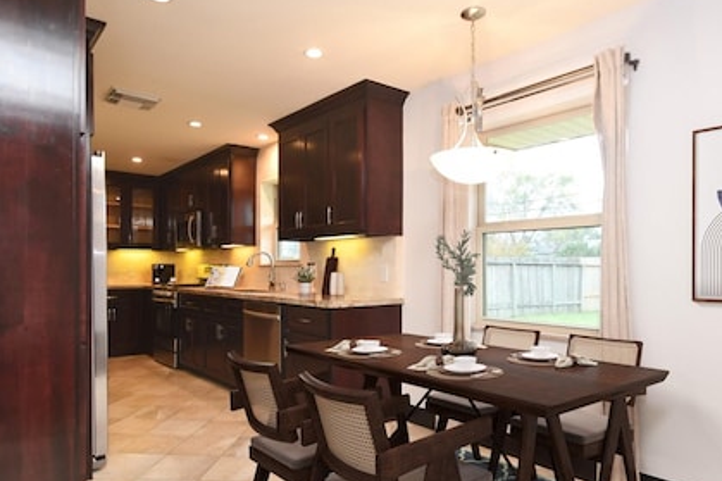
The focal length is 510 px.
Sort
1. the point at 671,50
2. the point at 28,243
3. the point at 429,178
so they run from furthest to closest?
1. the point at 429,178
2. the point at 671,50
3. the point at 28,243

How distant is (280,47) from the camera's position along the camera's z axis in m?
3.38

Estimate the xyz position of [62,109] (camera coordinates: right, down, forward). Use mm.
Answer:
(-1135, -496, 1994)

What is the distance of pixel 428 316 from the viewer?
3.99 meters

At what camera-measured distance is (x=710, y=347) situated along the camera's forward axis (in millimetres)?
2435

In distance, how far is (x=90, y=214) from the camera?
10.1 feet

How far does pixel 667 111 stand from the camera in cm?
265

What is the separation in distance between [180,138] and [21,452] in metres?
4.42

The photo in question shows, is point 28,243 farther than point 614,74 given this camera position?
No

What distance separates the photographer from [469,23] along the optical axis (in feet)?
9.96

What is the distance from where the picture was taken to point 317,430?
1.71 meters

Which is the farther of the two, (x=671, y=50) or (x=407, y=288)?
(x=407, y=288)

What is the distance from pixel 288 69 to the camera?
3.75m

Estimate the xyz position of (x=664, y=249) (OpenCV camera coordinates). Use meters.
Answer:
(1.59, 0.05, 2.63)

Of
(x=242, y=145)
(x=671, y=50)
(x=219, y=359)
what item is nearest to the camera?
(x=671, y=50)

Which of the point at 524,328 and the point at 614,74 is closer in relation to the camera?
the point at 614,74

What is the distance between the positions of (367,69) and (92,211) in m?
2.10

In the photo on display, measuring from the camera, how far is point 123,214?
7.52 metres

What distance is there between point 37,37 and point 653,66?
9.42 feet

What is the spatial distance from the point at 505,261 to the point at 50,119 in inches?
110

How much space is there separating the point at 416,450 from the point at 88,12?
2919 millimetres

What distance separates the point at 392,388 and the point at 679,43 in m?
2.36

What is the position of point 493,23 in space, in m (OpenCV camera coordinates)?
(0.78, -1.27, 3.03)
